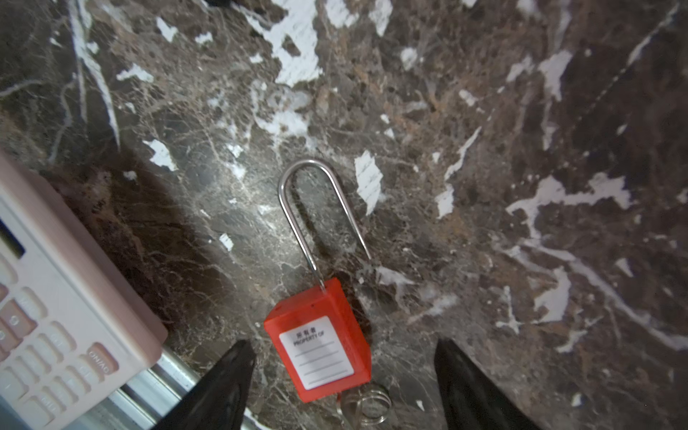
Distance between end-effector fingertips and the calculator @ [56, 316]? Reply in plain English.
Roughly 14.8 centimeters.

